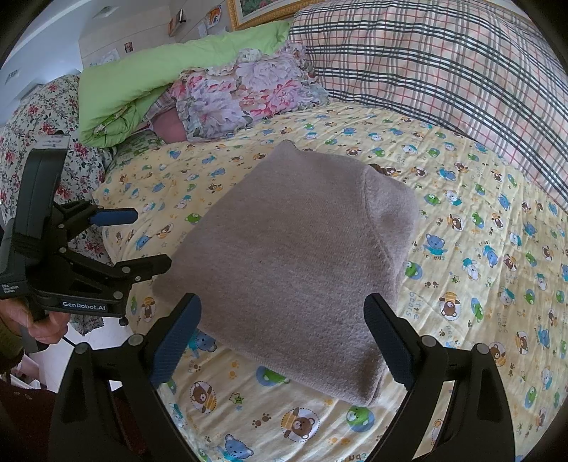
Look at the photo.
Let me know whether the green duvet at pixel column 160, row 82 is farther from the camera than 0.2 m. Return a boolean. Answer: True
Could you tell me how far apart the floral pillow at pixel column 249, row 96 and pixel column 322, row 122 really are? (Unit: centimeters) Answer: Straight line: 21.6 cm.
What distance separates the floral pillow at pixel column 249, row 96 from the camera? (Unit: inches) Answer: 19.7 in or so.
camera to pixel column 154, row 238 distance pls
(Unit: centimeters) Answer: Its depth is about 27.9 cm.
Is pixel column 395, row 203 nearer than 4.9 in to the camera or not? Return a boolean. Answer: False
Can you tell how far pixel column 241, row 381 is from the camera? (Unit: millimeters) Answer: Roughly 152 mm from the viewpoint.
